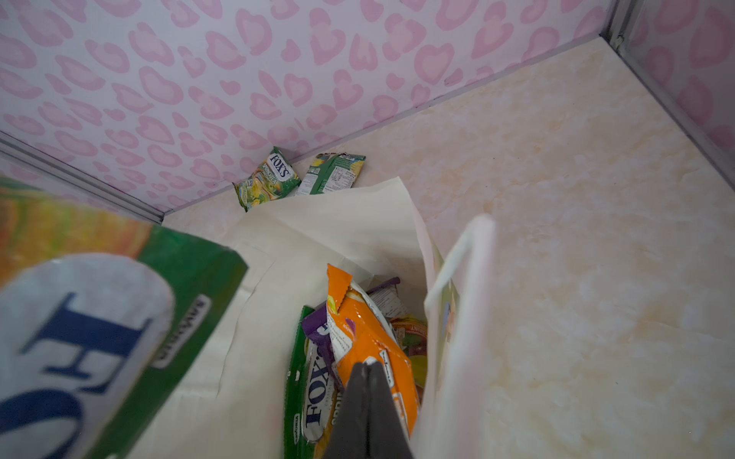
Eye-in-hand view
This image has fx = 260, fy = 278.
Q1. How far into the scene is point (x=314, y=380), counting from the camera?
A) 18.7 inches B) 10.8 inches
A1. B) 10.8 inches

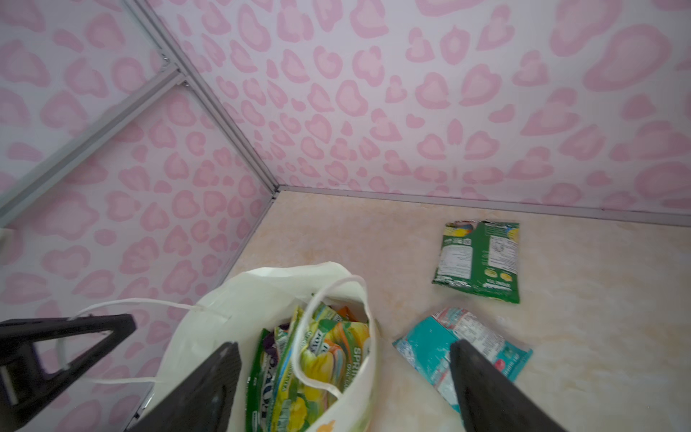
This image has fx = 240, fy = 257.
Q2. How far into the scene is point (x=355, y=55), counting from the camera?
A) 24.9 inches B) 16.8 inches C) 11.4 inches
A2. B) 16.8 inches

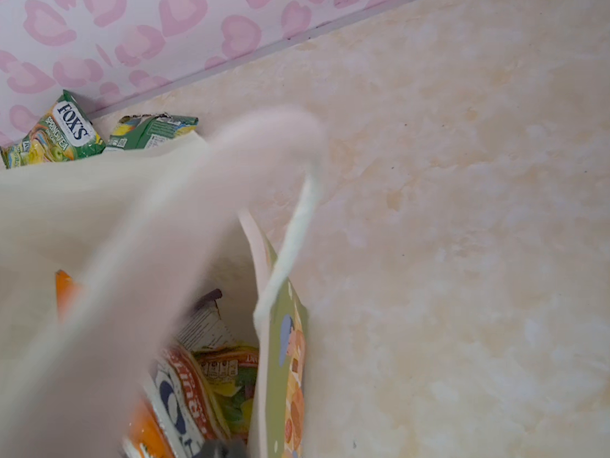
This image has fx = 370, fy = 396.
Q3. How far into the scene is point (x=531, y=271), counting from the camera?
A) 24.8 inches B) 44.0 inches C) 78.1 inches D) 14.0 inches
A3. D) 14.0 inches

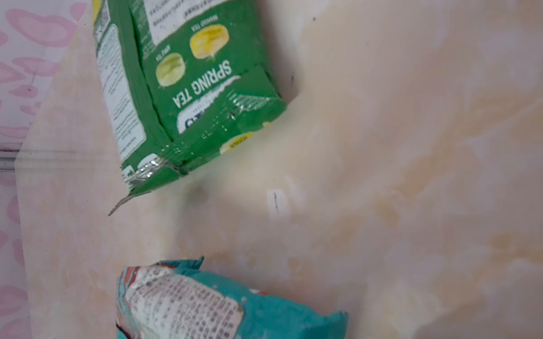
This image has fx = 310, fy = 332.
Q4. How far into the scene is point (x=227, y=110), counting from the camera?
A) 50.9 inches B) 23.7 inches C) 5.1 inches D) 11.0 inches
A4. C) 5.1 inches

